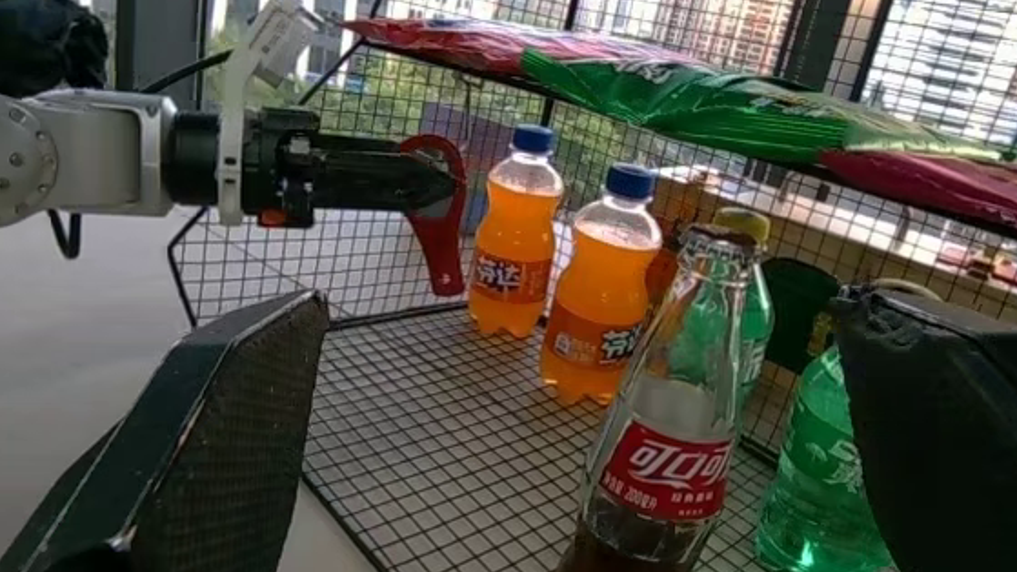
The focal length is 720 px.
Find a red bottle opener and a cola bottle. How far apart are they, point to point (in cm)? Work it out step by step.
Red bottle opener: pixel (433, 223), depth ≈ 39.4 cm
Cola bottle: pixel (659, 456), depth ≈ 26.3 cm
Offset in the image plane ≈ 13.1 cm
Depth offset = 39.4 − 26.3 = 13.1 cm
Distance = √(offset in the image plane² + depth offset²) = √(13.1² + 13.1²) = 18.5 cm
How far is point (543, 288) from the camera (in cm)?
52.9
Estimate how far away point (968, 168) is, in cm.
23.2
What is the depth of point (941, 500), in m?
0.074
